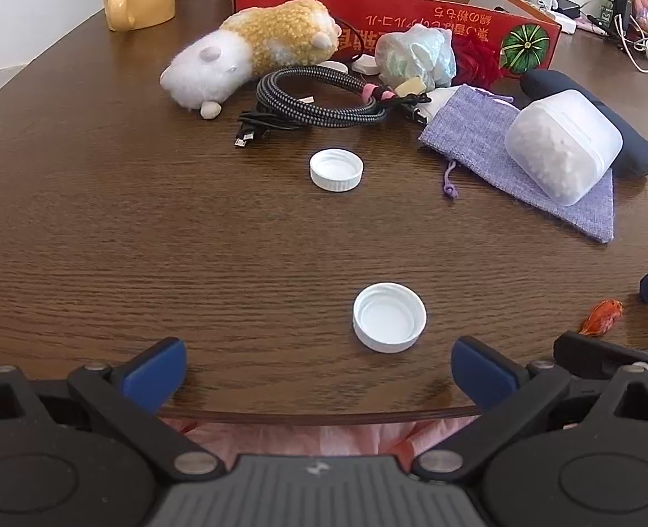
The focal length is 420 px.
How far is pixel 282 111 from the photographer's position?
9.31 inches

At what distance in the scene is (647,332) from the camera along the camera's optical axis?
0.176 meters

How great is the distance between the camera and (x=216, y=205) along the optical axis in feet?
0.715

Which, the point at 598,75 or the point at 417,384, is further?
the point at 598,75

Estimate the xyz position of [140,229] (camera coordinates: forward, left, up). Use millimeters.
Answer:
(203, 95, 17)

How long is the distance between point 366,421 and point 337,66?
285mm

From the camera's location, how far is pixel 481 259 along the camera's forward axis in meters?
0.204

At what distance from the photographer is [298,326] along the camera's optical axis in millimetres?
173

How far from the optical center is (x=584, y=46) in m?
0.552

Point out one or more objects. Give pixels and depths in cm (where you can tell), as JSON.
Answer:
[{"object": "white bottle cap", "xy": [389, 318], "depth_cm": 17.0}, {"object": "coiled braided cable", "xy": [322, 96]}, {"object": "plush hamster", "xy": [249, 50], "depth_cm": 27.5}, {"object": "red cardboard box", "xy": [394, 12], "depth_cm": 31.8}, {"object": "frosted plastic container", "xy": [563, 146], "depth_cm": 21.2}, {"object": "brown table", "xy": [97, 222], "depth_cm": 20.5}]

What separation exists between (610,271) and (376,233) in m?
0.143

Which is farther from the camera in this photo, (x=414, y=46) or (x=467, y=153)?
(x=414, y=46)

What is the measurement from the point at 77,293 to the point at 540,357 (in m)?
0.215

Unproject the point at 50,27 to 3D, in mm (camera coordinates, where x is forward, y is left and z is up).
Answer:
(689, 625, 526)

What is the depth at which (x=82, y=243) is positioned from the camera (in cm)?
19.4

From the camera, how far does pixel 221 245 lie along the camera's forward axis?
0.655ft

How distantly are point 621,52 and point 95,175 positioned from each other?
0.889 metres

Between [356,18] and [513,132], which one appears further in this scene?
[356,18]
